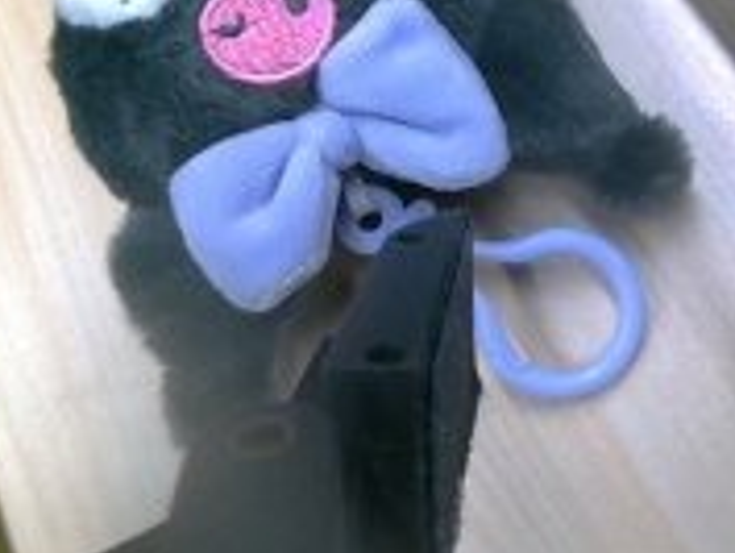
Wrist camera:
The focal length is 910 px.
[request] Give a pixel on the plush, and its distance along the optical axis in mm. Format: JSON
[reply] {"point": [301, 43], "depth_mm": 137}
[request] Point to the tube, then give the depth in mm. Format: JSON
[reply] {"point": null, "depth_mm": null}
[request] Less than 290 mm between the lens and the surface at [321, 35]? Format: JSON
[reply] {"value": true}
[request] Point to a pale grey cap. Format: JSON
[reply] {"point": null}
